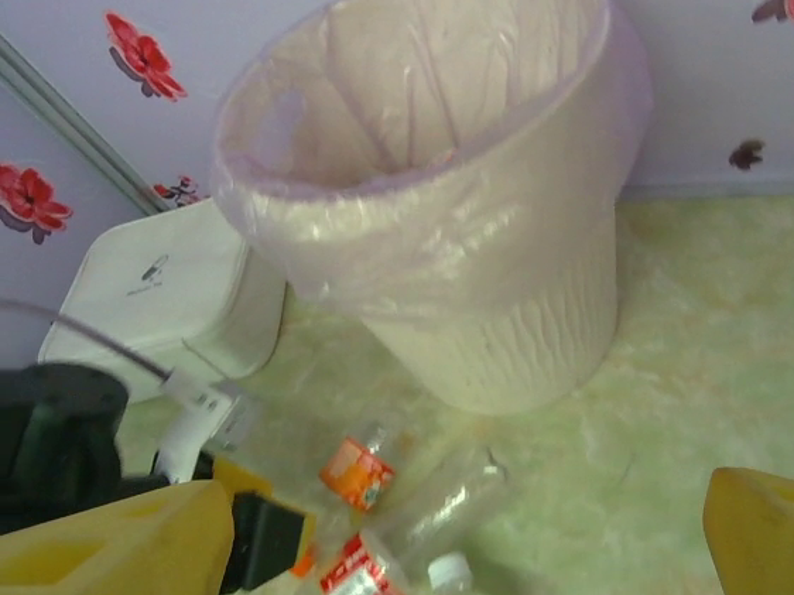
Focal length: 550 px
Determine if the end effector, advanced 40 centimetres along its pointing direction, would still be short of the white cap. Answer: no
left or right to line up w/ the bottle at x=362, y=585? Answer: left
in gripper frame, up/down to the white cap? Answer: down: 28.1 centimetres
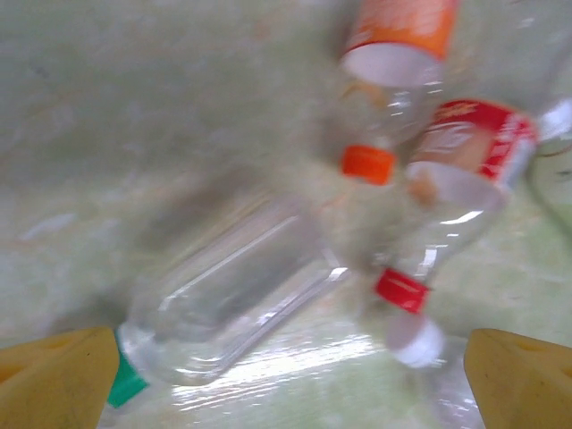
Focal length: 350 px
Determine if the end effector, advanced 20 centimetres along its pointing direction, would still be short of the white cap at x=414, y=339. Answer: no
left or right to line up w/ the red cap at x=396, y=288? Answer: right
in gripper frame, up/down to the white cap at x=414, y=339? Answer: down: 8.9 centimetres
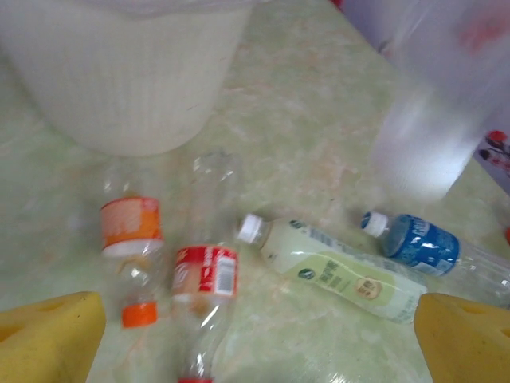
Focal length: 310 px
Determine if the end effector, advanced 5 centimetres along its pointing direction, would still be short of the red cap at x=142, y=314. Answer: yes
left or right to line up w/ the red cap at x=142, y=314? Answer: left
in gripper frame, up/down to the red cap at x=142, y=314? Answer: down: 15.3 centimetres
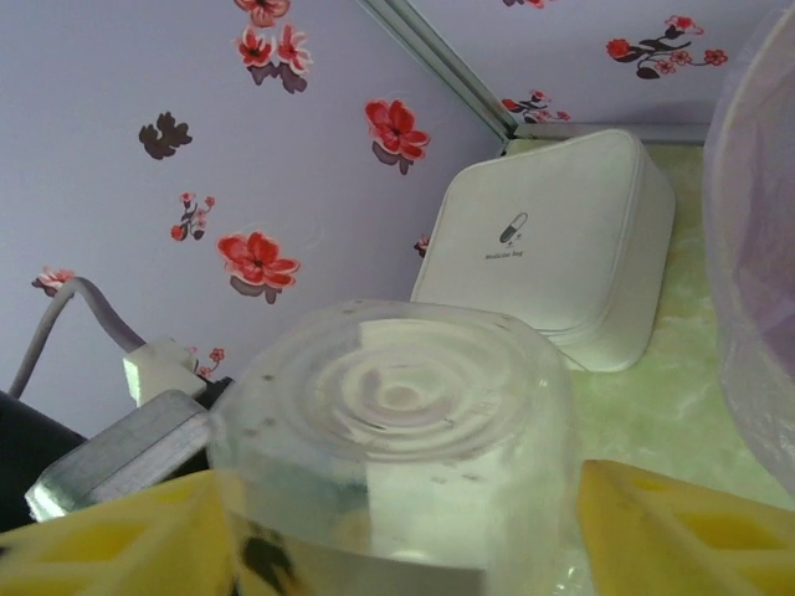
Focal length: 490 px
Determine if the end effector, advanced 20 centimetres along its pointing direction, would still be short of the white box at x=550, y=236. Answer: yes
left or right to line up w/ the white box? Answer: right
